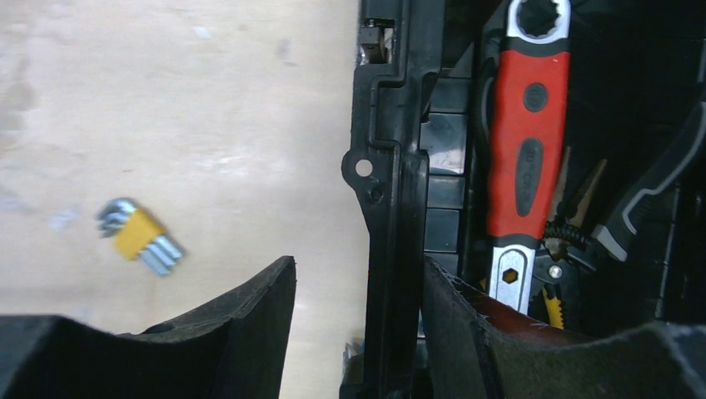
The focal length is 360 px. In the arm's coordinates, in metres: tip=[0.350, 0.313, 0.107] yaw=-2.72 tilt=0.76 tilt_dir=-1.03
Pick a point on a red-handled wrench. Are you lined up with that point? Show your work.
Red-handled wrench: at (526, 150)
Going straight down, the gripper lands at: (362, 233)
Error right in the image ≈ 0.070 m
Error up in the image ≈ 0.046 m
Image right, in the arm's axes = (cos(yaw), sin(yaw)) = (cos(-2.72), sin(-2.72)) = (-0.912, -0.409)
Image up, in the arm's axes = (-sin(yaw), cos(yaw)) = (0.409, -0.912)
Move = error right × image right + error up × image up = 0.070 × (-0.912, -0.409) + 0.046 × (0.409, -0.912) = (-0.045, -0.071) m
Goal = tip + move = (0.350, 0.313) + (-0.045, -0.071) = (0.305, 0.242) m
Distance to move = √((-0.045)² + (-0.071)²) = 0.084 m
Lined up (within 0.02 m)? 0.084 ≥ 0.02, so no
